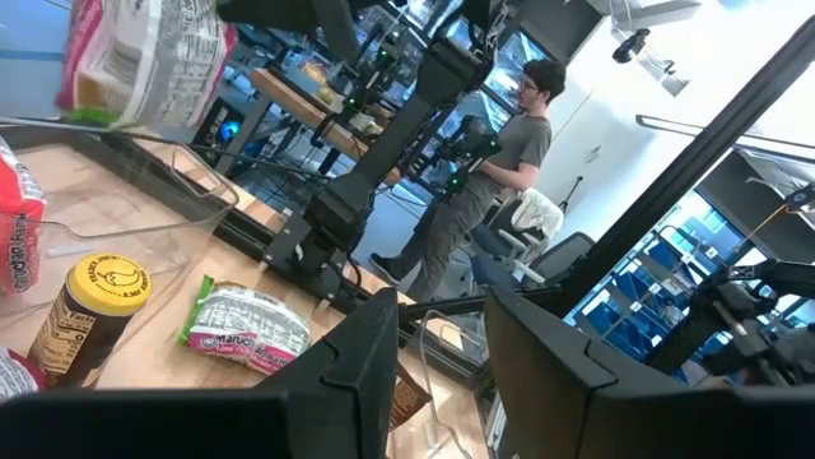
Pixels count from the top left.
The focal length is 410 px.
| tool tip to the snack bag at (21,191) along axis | 7.3 inches |
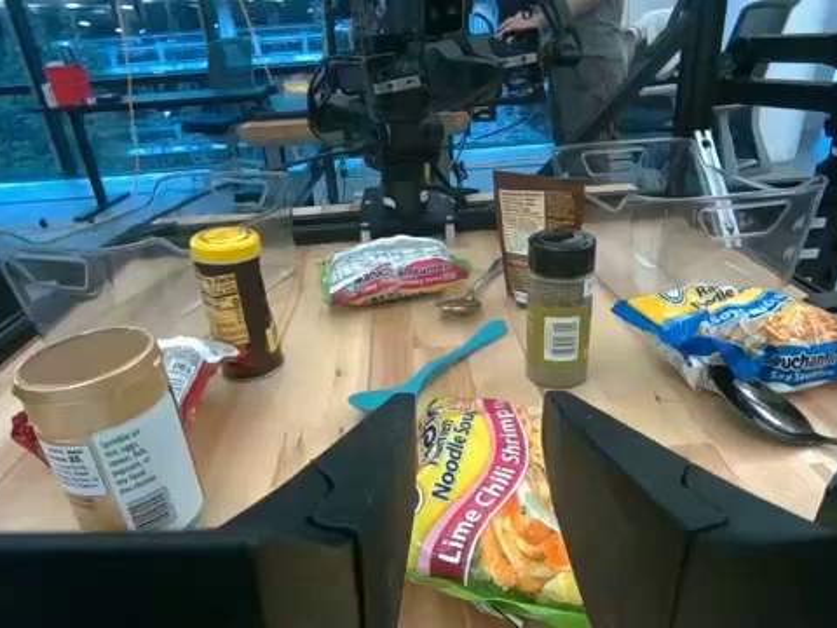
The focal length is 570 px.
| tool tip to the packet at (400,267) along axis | 16.8 inches |
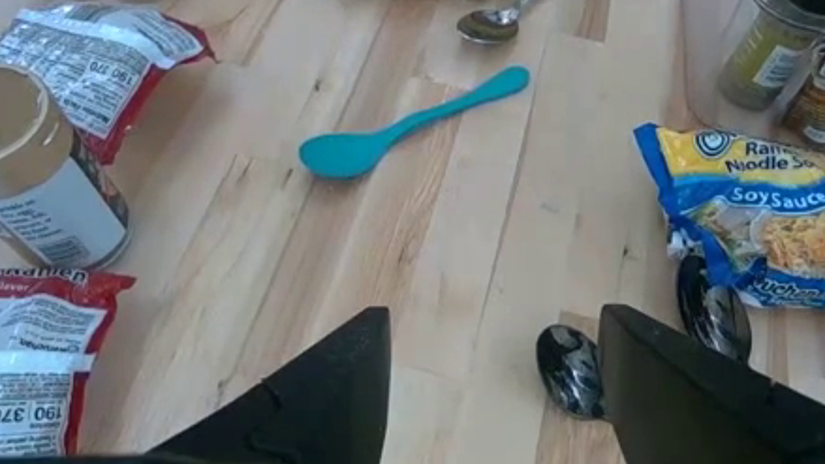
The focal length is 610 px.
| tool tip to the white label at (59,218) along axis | 6.9 inches |
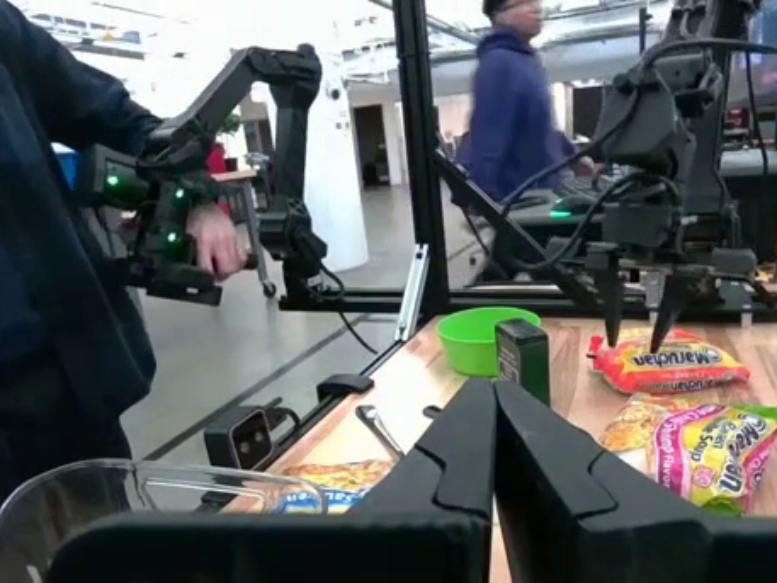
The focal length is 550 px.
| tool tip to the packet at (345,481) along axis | 8.1 inches |
